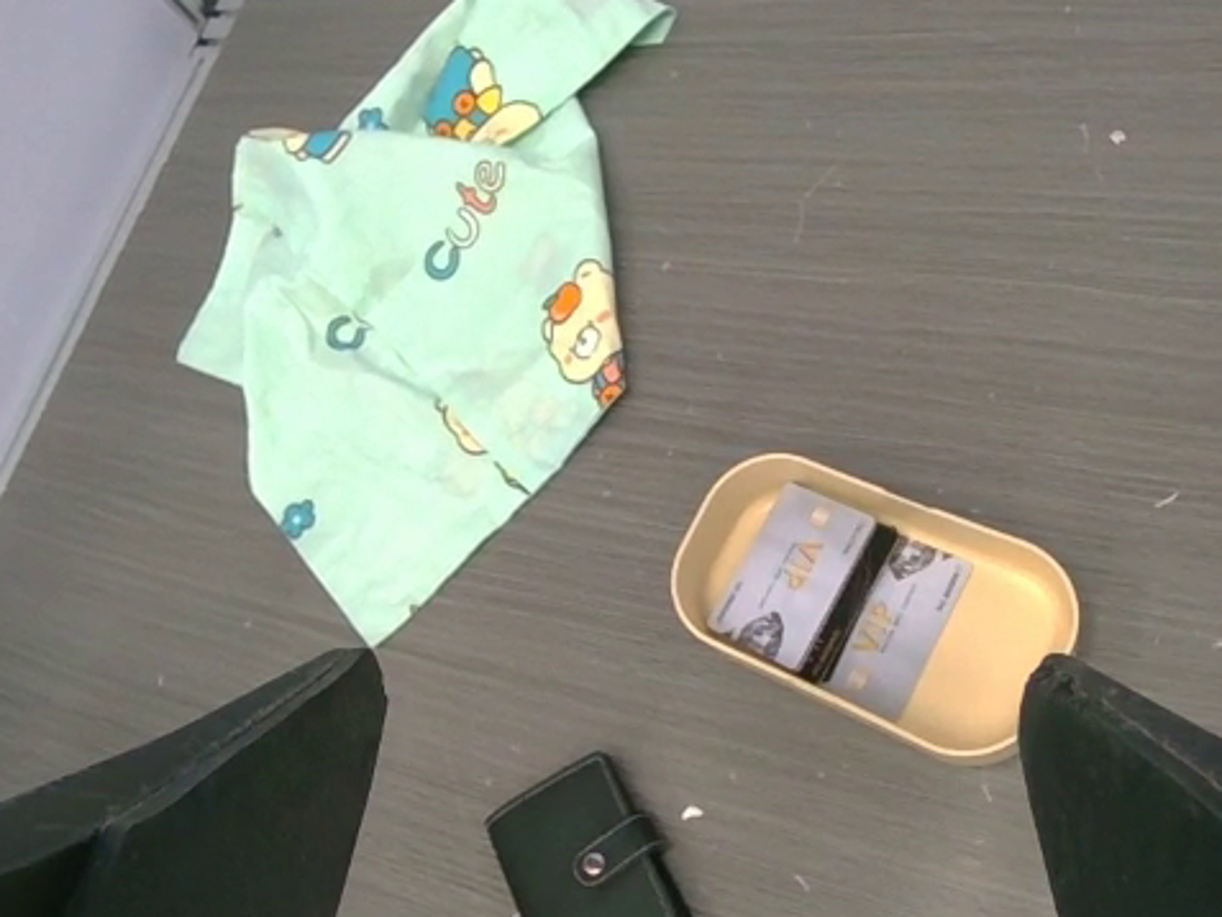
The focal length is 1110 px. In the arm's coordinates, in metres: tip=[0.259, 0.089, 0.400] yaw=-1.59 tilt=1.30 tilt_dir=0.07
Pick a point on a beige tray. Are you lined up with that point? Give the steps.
Beige tray: pixel (1018, 616)
Where the gripper would land if lowered straight down: (989, 911)
Offset right in the image: about 0.027 m
Offset up in the image: about 0.131 m
Image right, in the arm's axes = (cos(yaw), sin(yaw)) = (cos(-1.59), sin(-1.59)) = (-0.019, -1.000)
Image up, in the arm's axes = (-sin(yaw), cos(yaw)) = (1.000, -0.019)
Move = offset right * image right + offset up * image up = 0.027 * (-0.019, -1.000) + 0.131 * (1.000, -0.019) = (0.130, -0.029) m
Goal = tip + move = (0.259, 0.089) + (0.130, -0.029) = (0.389, 0.060) m
Length of the move = sqrt(0.130^2 + (-0.029)^2) = 0.133 m
Lined up (within 0.02 m)? 0.133 >= 0.02, so no
